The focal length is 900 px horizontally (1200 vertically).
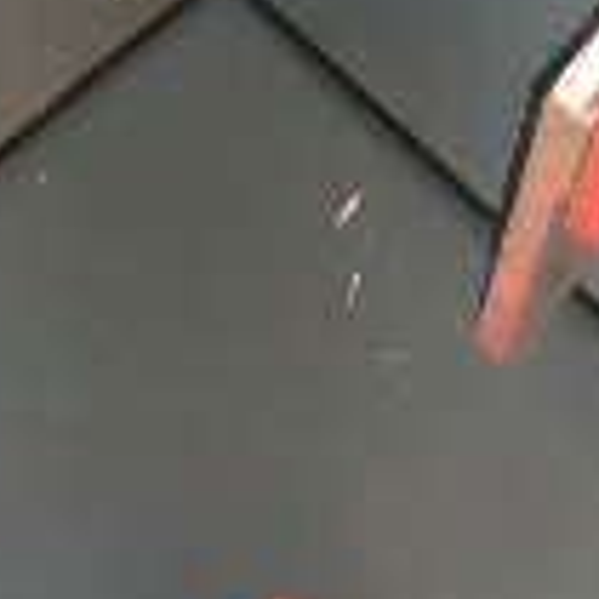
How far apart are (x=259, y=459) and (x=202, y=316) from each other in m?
0.05

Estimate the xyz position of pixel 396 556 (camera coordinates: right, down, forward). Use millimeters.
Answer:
(33, 66, 309)

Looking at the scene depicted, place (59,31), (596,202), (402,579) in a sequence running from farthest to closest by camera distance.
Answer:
(59,31) > (402,579) > (596,202)

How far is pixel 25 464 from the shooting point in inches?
12.52

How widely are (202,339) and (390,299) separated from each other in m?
0.08

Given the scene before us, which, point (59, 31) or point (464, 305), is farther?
point (59, 31)

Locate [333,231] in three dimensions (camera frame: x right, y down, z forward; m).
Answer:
(0.014, -0.021, 0.373)

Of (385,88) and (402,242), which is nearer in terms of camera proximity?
(402,242)

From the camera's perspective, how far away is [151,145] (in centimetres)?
39.0

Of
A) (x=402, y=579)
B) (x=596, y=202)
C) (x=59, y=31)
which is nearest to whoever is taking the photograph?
(x=596, y=202)

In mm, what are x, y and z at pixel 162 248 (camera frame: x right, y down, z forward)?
(-56, -16, 365)

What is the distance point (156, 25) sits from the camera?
426 millimetres

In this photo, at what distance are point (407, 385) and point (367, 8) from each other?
137 mm

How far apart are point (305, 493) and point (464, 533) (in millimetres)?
56

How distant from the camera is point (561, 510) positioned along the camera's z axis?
0.32 meters

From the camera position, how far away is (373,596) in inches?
11.90

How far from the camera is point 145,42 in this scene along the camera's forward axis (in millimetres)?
420

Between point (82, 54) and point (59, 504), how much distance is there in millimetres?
163

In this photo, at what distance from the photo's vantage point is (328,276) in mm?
362

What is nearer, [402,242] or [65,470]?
[65,470]

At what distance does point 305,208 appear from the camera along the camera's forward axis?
377 mm

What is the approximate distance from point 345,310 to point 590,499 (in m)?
0.10

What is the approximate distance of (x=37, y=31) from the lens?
38.5 cm
